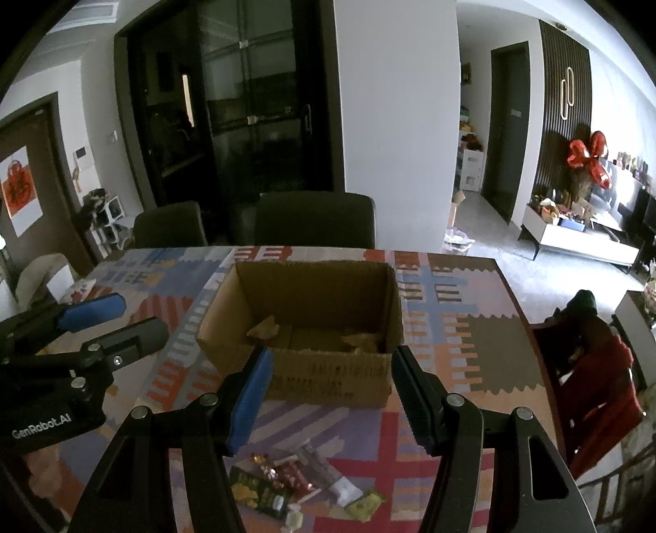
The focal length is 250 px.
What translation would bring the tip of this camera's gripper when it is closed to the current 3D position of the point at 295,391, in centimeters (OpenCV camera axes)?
(-4.8, 10.6, 17.9)

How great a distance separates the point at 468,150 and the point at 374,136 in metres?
2.419

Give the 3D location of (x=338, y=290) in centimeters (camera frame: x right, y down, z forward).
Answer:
(0.9, 1.1, 37.3)

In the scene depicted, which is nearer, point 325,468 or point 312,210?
point 325,468

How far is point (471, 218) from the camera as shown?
2.376 m

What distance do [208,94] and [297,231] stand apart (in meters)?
1.230

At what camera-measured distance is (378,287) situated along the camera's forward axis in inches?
14.16

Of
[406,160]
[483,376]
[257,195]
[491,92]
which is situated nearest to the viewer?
[483,376]

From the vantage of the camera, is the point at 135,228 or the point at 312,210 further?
the point at 135,228

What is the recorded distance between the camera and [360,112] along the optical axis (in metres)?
1.031

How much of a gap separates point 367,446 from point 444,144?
52.11 inches

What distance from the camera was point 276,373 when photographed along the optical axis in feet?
0.912

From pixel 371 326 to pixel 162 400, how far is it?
1.301 ft

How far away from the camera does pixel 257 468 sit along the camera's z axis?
264 millimetres

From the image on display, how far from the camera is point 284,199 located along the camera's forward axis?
2.353ft

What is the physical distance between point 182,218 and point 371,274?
0.770 m

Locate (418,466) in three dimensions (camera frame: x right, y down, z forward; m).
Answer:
(0.114, 0.243, 0.254)

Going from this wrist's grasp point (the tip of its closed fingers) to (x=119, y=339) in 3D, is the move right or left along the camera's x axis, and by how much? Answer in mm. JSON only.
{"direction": "left", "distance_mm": 104}

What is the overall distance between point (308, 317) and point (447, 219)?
48.84 inches

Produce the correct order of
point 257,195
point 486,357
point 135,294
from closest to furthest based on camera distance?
point 486,357 < point 135,294 < point 257,195

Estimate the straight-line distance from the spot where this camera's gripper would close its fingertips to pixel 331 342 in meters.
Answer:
0.294

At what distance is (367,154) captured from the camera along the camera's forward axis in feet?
3.844

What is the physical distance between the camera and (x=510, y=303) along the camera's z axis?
0.460 m

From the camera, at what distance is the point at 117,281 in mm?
627

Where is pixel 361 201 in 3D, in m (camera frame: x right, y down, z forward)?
(0.079, -0.218, 0.660)

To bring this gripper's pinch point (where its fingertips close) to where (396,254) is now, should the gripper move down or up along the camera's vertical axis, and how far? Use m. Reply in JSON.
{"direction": "up", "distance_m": 0.106}

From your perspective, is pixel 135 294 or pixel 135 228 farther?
pixel 135 228
